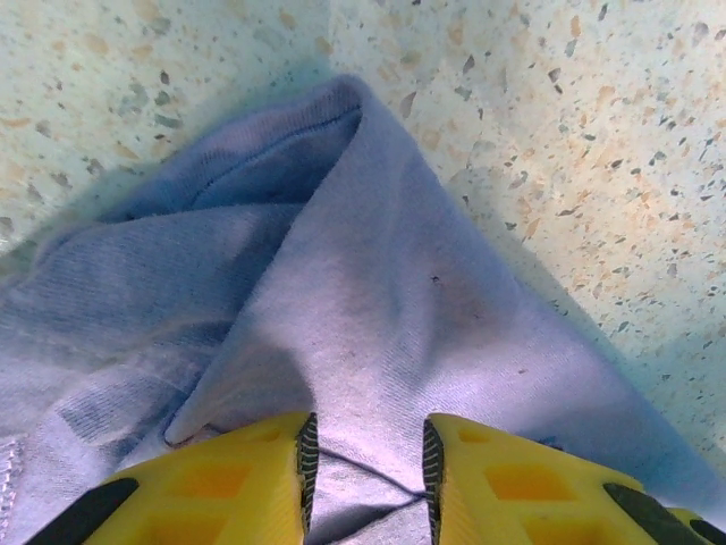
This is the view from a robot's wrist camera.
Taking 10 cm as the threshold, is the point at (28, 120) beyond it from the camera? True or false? False.
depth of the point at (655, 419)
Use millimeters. 140 mm.
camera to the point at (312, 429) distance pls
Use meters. 0.085 m.
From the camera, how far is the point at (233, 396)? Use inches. 3.3 in.
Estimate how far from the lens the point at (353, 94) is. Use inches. 2.7 in.
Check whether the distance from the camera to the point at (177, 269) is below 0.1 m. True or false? True.
